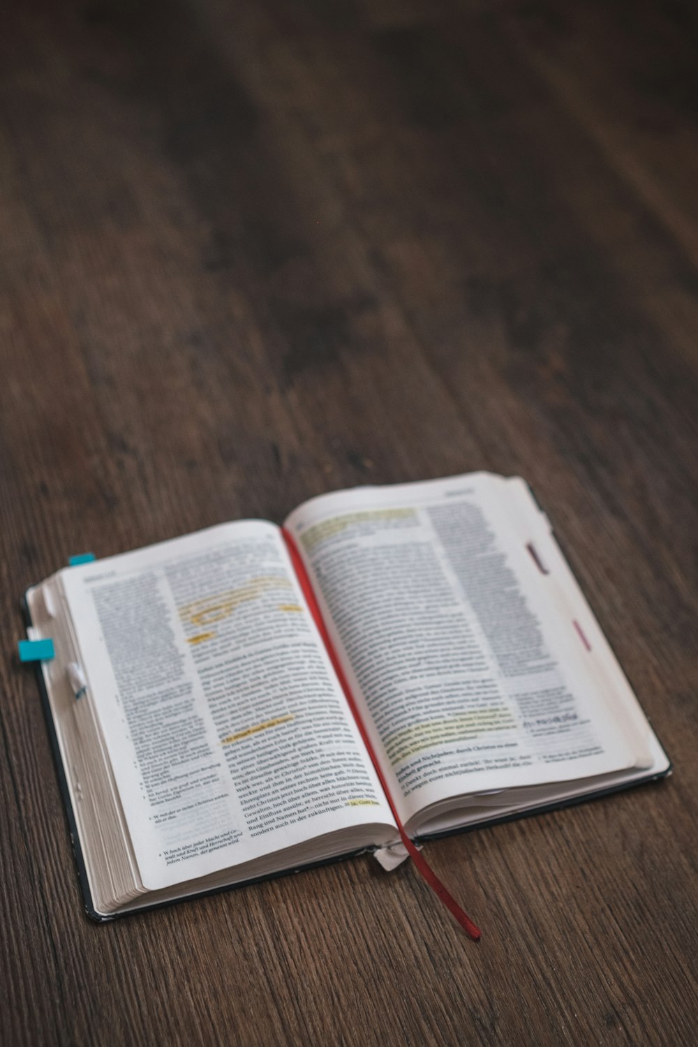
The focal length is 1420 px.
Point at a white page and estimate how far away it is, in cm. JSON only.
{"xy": [459, 640], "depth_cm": 72.2}
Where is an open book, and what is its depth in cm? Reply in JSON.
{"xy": [278, 678], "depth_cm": 69.0}
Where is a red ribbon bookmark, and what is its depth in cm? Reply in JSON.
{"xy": [369, 747], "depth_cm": 68.1}
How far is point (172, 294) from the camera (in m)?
0.912
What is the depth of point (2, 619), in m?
0.731
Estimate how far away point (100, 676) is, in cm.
69.6
